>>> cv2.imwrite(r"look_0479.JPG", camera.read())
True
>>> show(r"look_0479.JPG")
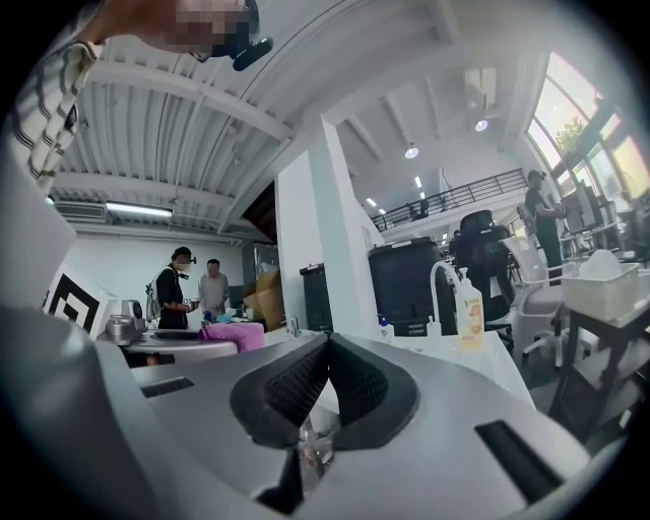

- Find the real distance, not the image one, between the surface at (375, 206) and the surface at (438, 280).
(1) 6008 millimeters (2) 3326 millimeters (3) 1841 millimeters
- (1)
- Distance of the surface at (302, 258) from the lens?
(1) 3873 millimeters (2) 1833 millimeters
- (2)
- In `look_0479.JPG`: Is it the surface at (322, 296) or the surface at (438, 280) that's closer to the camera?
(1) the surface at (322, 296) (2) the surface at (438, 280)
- (2)
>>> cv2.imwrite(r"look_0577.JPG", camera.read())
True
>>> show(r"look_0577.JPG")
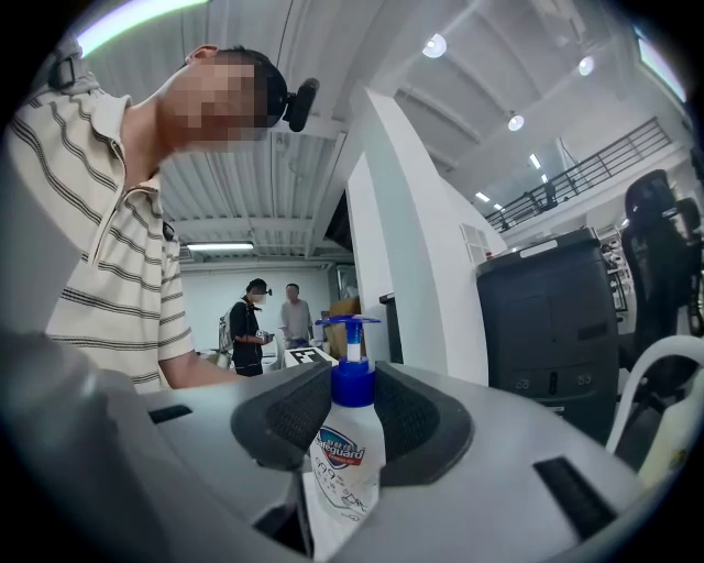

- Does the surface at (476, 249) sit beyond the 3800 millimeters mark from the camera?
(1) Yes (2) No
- (2)
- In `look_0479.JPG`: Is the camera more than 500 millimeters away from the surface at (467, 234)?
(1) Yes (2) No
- (1)
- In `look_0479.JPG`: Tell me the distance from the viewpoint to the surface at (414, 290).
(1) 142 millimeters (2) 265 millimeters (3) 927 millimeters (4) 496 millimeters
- (3)
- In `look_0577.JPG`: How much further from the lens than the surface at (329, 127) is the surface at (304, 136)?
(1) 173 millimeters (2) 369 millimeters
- (1)
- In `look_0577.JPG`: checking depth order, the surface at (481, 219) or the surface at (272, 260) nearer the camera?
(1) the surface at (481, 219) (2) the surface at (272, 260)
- (1)
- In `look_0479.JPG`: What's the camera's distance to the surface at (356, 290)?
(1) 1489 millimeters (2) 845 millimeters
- (2)
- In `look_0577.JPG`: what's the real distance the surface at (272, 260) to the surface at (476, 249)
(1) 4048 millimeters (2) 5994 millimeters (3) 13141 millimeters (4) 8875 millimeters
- (1)
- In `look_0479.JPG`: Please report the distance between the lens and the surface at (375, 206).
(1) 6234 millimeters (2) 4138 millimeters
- (1)
